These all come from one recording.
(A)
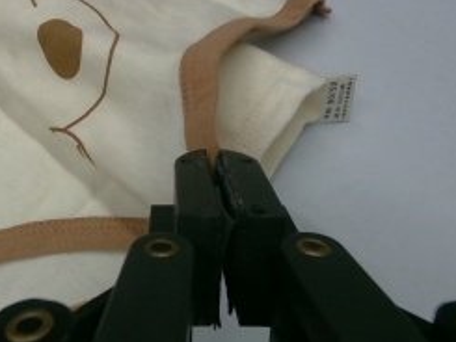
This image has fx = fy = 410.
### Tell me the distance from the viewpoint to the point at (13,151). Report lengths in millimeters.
153

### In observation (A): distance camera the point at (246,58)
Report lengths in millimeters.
144

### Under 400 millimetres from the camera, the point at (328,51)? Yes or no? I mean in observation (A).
yes

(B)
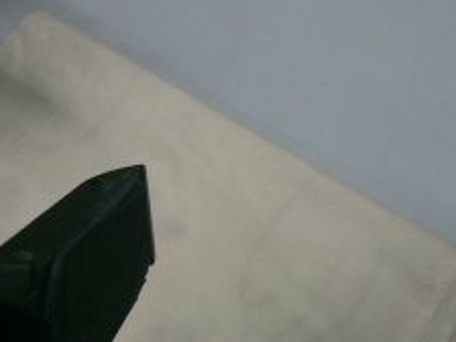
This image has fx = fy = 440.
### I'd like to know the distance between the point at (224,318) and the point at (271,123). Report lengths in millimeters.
97

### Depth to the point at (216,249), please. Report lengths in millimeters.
190

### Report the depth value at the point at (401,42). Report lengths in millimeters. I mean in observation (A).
189

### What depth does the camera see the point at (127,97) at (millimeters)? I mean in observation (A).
127

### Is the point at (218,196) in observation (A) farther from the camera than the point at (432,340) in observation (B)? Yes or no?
no

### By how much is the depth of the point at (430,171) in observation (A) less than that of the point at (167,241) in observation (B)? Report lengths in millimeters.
38

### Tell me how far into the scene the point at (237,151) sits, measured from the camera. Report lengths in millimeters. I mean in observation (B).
215

